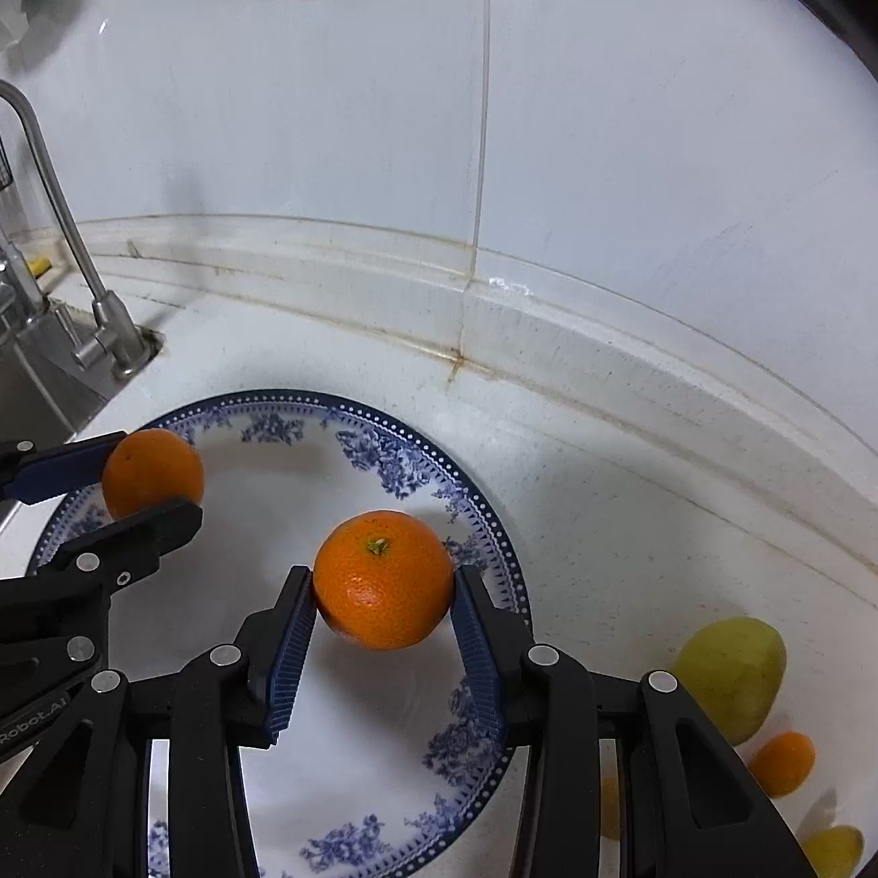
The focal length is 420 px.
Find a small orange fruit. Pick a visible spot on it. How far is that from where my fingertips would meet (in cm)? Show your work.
Where the fingertips would meet: at (385, 580), depth ≈ 12.9 cm
Small orange fruit: at (382, 571), depth ≈ 10.2 cm
Ahead = object depth - fingertip depth = 10.2 - 12.9 = -2.7 cm
Right of the fingertips ≈ -0.1 cm
Down from the fingertips ≈ -1.0 cm
Distance = sqrt(ahead^2 + right^2 + down^2) = sqrt((-2.7)^2 + (-0.1)^2 + (-1.0)^2) = 2.9 cm
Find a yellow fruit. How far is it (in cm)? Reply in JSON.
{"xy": [712, 660], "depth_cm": 9.3}
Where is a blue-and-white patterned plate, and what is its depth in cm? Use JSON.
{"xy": [382, 766], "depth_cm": 10.9}
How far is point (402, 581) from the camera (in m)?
0.101
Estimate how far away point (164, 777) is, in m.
0.105
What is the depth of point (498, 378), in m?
0.214
